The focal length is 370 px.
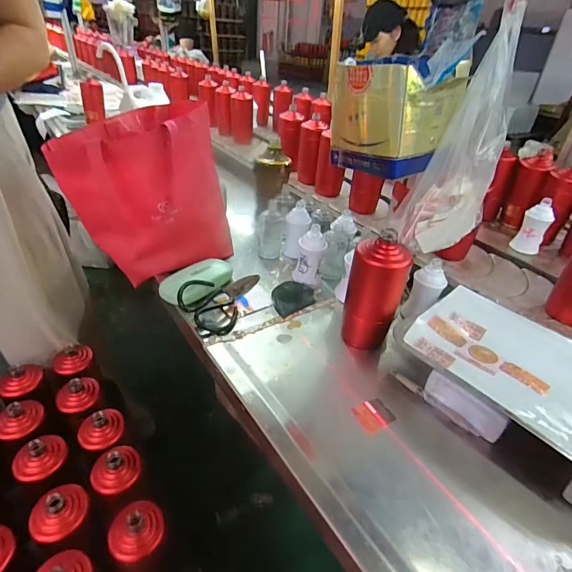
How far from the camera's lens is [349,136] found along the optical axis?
0.527 m

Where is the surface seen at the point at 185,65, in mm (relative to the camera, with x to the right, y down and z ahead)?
(-567, -1250, 2119)

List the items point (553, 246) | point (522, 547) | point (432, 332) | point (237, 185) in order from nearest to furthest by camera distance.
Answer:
point (522, 547) < point (432, 332) < point (553, 246) < point (237, 185)

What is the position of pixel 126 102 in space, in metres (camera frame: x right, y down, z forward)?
(-0.471, -0.541, 1.101)

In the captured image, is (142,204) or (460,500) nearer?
(460,500)

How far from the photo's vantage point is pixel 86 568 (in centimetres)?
51.9

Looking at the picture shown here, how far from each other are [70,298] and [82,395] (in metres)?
0.241

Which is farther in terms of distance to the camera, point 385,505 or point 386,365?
point 386,365

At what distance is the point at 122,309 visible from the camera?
1.593m

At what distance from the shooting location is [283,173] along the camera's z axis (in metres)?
0.882

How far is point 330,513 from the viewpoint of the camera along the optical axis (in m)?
0.386

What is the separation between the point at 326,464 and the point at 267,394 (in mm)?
122

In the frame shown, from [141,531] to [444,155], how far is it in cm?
69.7

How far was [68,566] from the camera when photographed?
0.510 meters

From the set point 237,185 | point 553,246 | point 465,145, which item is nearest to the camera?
point 465,145

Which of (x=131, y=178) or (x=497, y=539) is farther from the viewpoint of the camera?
(x=131, y=178)

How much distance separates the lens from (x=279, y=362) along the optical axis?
0.575m

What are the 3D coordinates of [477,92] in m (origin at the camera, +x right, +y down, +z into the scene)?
(0.250, -0.253, 0.487)

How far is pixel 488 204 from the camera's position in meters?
1.016

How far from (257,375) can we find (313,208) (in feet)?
1.446

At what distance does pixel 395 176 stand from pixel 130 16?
1649mm

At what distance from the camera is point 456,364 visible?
0.530 meters

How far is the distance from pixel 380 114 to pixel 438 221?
18.8cm
